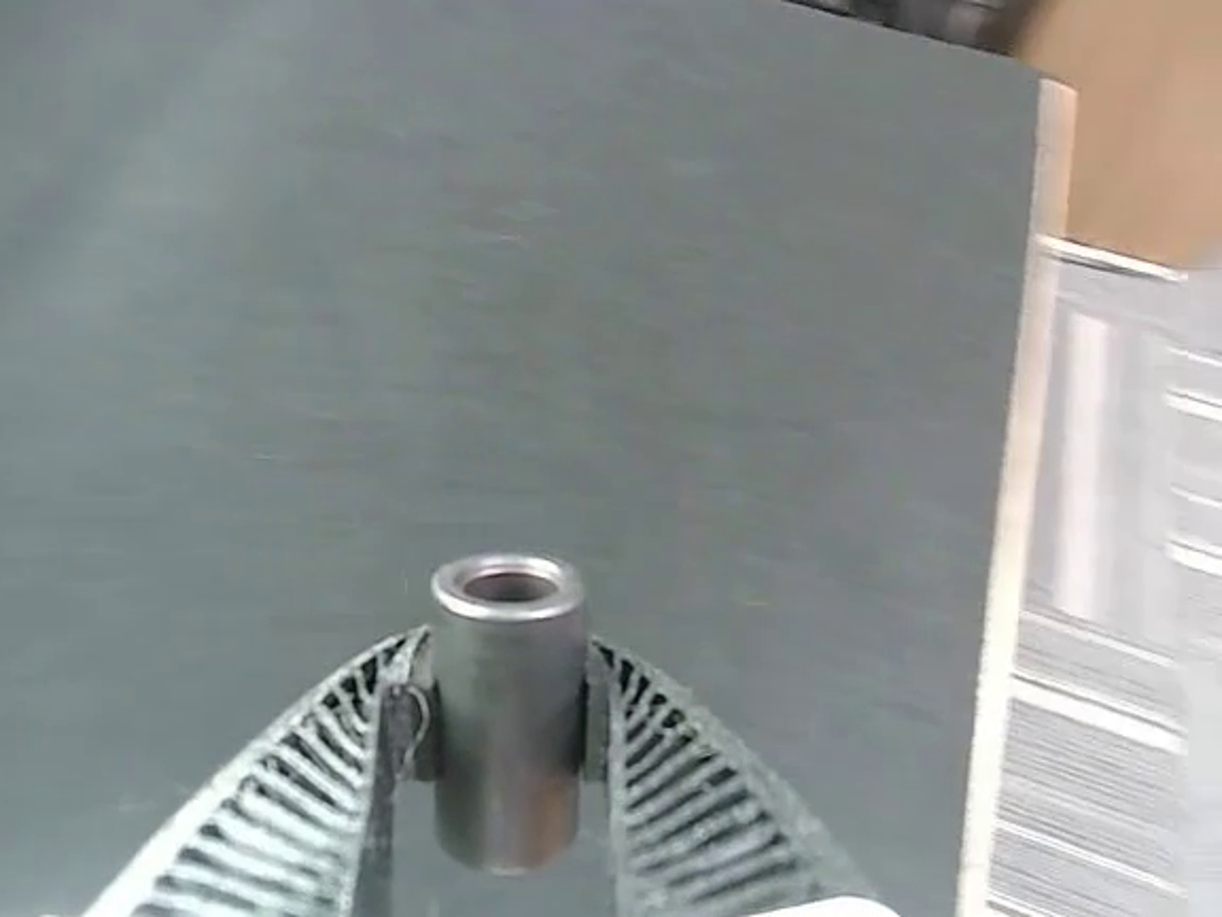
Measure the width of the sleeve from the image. 2.0 cm
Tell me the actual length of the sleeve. 4.1 cm
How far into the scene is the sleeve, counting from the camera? 11.9 cm
